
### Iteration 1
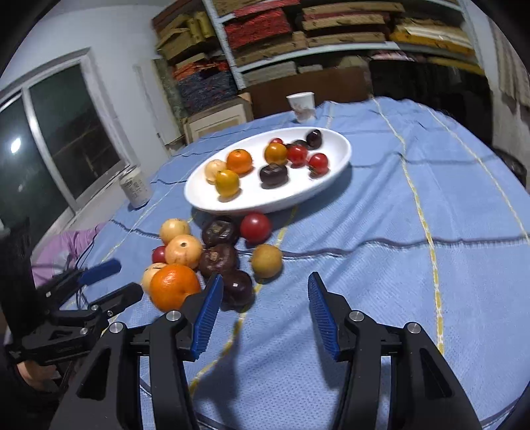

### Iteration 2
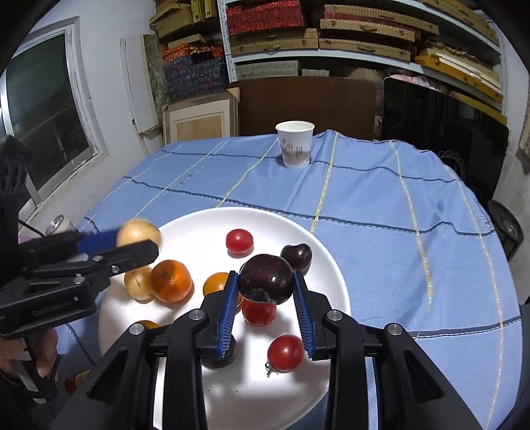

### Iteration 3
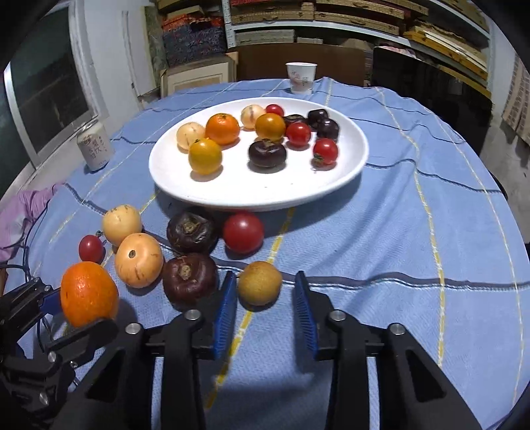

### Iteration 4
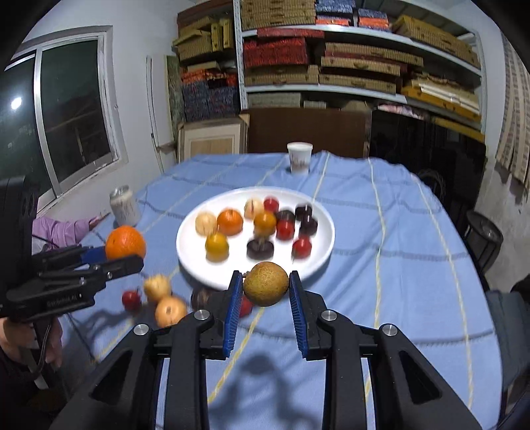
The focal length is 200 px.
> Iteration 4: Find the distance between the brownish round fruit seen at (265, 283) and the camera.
The distance from the camera to the brownish round fruit seen at (265, 283) is 116 millimeters.
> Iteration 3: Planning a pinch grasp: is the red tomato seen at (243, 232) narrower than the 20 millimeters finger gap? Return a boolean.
false
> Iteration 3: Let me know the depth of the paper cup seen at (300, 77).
The distance from the camera to the paper cup seen at (300, 77) is 391 millimeters.
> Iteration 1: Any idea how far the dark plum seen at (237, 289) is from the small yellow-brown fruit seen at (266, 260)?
The distance separating the dark plum seen at (237, 289) and the small yellow-brown fruit seen at (266, 260) is roughly 35 millimeters.
